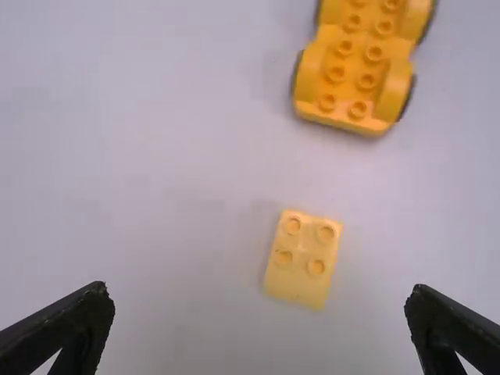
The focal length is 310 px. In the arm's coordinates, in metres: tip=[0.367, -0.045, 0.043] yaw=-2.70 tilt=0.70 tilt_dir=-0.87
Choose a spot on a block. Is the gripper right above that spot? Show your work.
Block: pixel (302, 258)
Spot straight below the gripper: (283, 284)
Gap right in the picture ≈ 0.009 m
Gap up in the picture ≈ 0.012 m
Picture right, in the arm's axes = (cos(yaw), sin(yaw)) = (cos(-2.70), sin(-2.70)) = (-0.904, -0.427)
Picture up, in the arm's axes = (-sin(yaw), cos(yaw)) = (0.427, -0.904)
Move = gap right × picture right + gap up × picture up = 0.009 × (-0.904, -0.427) + 0.012 × (0.427, -0.904) = (-0.003, -0.015) m
Target = tip + move = (0.367, -0.045) + (-0.003, -0.015) = (0.364, -0.060) m
Length of the move = √((-0.003)² + (-0.015)²) = 0.015 m
Lined up (within 0.02 m)? 0.015 < 0.02, so yes
